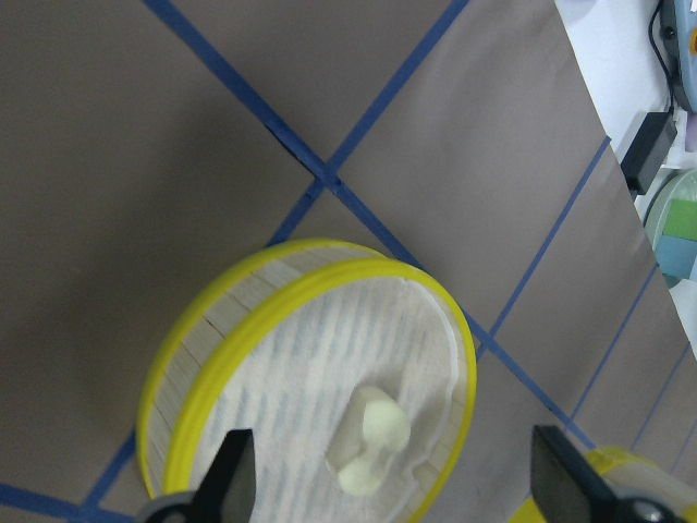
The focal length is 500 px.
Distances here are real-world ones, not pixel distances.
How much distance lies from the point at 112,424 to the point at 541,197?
1.272 feet

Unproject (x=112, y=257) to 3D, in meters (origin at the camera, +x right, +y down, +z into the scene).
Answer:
(-0.122, -0.001, 0.256)

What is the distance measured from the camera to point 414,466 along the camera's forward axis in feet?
1.223

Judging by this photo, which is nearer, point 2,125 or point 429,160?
point 2,125

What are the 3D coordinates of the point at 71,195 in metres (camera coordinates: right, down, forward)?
(-0.133, -0.031, 0.238)

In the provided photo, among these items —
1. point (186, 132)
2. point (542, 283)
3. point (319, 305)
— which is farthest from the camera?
point (542, 283)

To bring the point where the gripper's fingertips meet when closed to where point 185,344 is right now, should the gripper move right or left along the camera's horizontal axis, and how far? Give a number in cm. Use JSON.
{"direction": "left", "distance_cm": 10.1}

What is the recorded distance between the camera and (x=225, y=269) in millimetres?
294

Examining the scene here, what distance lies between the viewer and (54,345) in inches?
9.86

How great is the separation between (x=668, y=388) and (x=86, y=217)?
86.2 centimetres

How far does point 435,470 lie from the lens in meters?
0.369

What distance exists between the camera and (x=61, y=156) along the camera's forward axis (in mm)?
232

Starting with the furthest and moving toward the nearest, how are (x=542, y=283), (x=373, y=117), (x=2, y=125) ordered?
1. (x=542, y=283)
2. (x=373, y=117)
3. (x=2, y=125)

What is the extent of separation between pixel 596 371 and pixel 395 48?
48.8cm

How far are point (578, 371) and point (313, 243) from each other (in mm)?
429

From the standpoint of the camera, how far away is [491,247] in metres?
0.438

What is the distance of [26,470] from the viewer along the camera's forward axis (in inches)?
10.12

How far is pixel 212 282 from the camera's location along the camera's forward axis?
29.0cm

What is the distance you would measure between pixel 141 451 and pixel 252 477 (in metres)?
0.170

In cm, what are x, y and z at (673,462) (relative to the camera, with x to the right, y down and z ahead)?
(58.1, 36.6, 90.9)

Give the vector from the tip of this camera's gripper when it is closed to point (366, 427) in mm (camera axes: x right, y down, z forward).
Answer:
(-3, 55, 182)

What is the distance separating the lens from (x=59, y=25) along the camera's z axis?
8.60 inches

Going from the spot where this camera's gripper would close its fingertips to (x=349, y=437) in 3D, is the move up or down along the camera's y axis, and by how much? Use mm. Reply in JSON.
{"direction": "down", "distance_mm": 62}

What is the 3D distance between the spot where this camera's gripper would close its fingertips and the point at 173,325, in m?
0.168

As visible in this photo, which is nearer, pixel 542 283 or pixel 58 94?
pixel 58 94

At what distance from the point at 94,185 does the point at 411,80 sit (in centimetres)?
20.9
